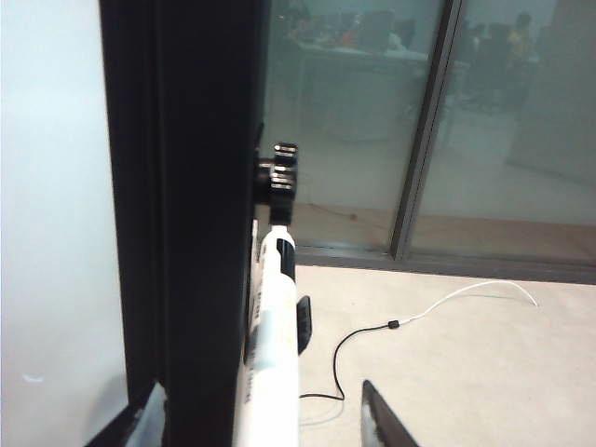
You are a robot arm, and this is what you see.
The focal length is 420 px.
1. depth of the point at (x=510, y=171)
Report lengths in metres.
1.65 meters
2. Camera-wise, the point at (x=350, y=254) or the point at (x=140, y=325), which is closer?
the point at (x=140, y=325)
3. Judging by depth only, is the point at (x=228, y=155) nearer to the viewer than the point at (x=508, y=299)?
yes
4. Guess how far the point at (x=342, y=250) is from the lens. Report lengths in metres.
1.81 meters
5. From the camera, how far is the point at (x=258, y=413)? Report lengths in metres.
0.10 meters
